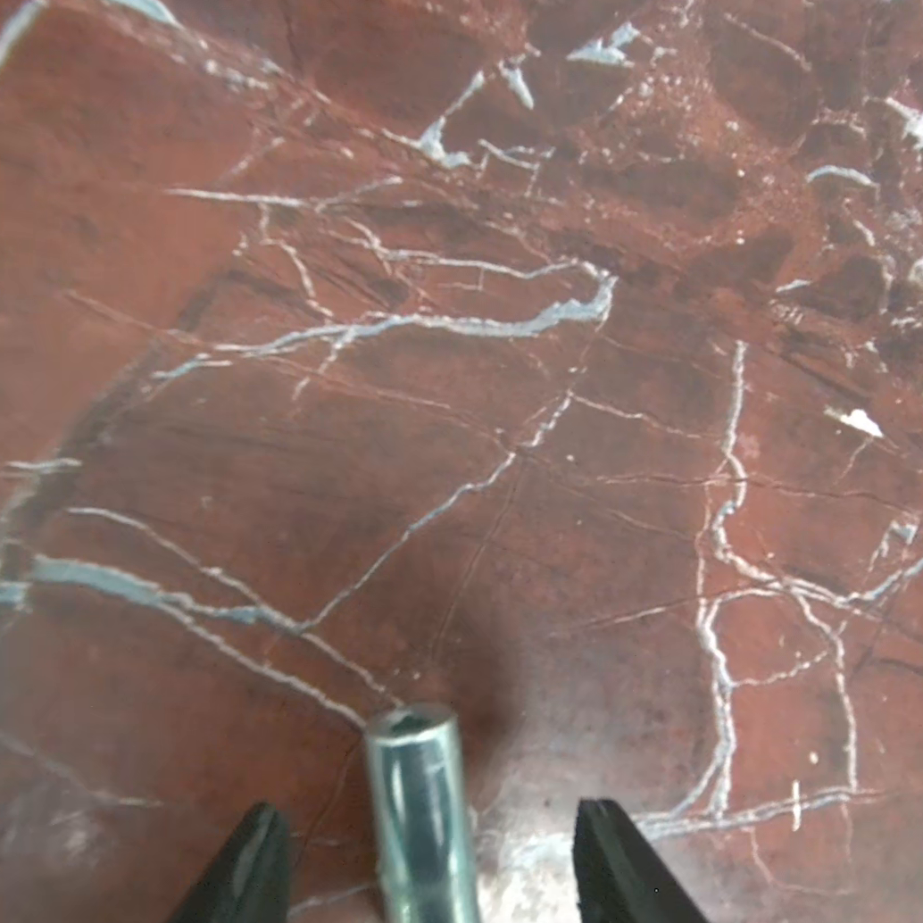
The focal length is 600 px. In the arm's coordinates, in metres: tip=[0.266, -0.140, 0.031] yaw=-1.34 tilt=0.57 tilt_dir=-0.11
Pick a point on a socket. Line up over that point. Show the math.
Socket: at (426, 861)
Spot straight below the gripper: (424, 809)
Gap right in the picture ≈ 0.000 m
Gap up in the picture ≈ -0.008 m
Picture right, in the arm's axes = (cos(yaw), sin(yaw)) = (cos(-1.34), sin(-1.34)) = (0.229, -0.973)
Picture up, in the arm's axes = (-sin(yaw), cos(yaw)) = (0.973, 0.229)
Move = gap right × picture right + gap up × picture up = 0.000 × (0.229, -0.973) + (-0.008) × (0.973, 0.229) = (-0.008, -0.002) m
New position = tip + move = (0.266, -0.140) + (-0.008, -0.002) = (0.258, -0.142) m
Length of the move = √((-0.008)² + (-0.002)²) = 0.008 m
Lined up to begin with (within 0.02 m)? 0.008 < 0.02, so yes
